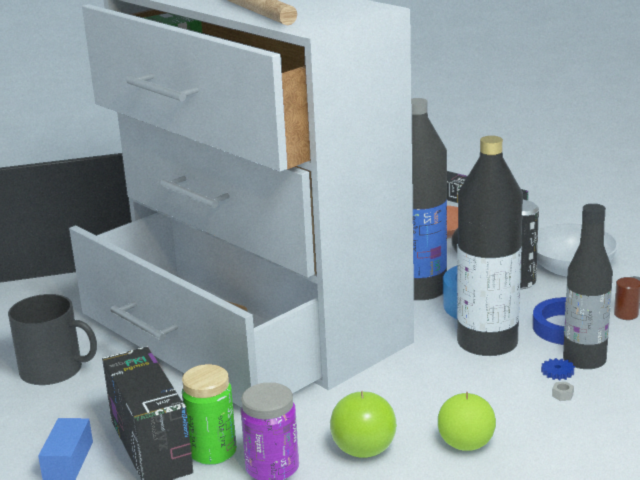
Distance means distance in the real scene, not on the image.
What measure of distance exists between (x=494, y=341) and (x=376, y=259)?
0.703 ft

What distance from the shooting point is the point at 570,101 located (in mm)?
2594

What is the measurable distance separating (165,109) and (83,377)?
40.0 cm

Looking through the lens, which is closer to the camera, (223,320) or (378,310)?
(223,320)

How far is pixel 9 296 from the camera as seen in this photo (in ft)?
6.07

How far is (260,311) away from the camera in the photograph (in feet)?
5.64

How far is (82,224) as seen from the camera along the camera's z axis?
6.120ft

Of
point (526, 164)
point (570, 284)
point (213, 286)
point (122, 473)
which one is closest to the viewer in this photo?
point (122, 473)

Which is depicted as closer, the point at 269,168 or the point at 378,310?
the point at 269,168

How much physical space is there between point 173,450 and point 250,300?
39.6cm

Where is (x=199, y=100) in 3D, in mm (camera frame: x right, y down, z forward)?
(-156, -180, 1472)

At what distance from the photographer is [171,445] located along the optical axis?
1371 mm

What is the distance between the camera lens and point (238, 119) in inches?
56.03

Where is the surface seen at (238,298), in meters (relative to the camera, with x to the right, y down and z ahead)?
(-0.125, 0.090, 1.751)

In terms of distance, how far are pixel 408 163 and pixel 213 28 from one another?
15.10 inches

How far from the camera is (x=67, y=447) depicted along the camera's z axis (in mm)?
1400

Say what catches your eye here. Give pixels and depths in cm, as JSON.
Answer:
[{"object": "mug", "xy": [49, 340], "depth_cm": 157.4}, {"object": "block", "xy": [65, 449], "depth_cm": 139.7}]

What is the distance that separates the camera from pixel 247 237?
5.108 ft
